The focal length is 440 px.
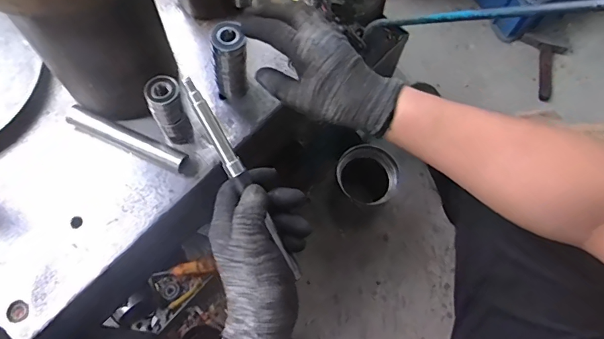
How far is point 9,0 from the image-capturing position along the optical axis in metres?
0.337

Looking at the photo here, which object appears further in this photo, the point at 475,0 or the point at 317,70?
the point at 475,0

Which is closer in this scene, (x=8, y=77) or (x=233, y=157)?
(x=233, y=157)

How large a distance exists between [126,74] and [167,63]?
0.088 metres

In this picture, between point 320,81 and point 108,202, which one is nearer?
point 320,81

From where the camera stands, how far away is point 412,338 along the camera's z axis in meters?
0.885

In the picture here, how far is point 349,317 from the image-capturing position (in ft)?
2.943

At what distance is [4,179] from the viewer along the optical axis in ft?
1.641

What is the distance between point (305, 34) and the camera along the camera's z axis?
436 millimetres

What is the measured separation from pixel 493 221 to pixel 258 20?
0.333 metres

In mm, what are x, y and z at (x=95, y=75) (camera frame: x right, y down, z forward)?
(-209, -95, 443)

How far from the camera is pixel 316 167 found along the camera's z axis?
93.7 centimetres

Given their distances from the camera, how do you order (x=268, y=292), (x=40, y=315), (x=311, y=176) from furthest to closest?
(x=311, y=176), (x=40, y=315), (x=268, y=292)

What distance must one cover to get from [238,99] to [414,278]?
593mm

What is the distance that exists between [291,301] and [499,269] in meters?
0.266

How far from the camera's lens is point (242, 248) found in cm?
35.5

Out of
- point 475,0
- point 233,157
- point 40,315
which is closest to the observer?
point 233,157

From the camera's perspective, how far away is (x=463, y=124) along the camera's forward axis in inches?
16.88

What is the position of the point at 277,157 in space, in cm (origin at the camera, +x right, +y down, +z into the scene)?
(-5.1, -2.6, 92.9)

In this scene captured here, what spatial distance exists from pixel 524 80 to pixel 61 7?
3.703 feet

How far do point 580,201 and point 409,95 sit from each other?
7.30 inches

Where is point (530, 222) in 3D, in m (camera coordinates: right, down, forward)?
(0.229, 0.054, 0.441)

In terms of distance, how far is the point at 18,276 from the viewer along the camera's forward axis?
1.517 ft
